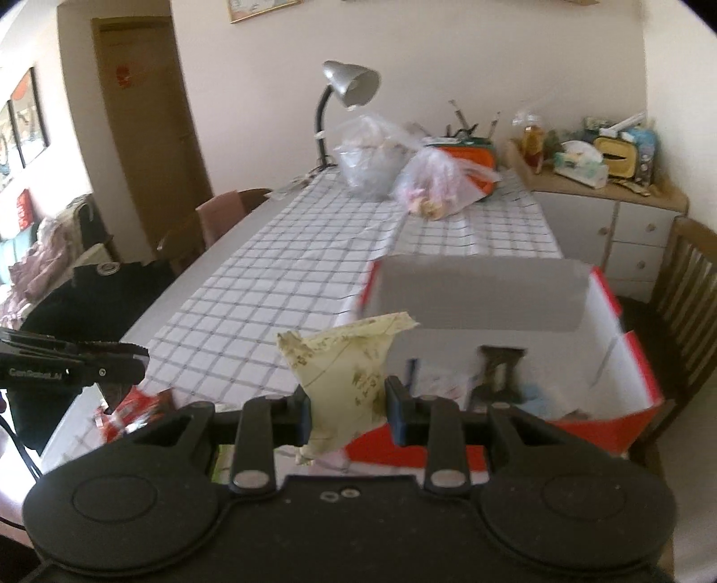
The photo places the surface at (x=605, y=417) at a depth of 25.9 cm.
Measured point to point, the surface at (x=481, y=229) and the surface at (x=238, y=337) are 50.9 cm apart.
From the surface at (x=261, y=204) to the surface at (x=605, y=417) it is 106.5 cm.
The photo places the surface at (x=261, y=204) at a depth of 104.2 cm.
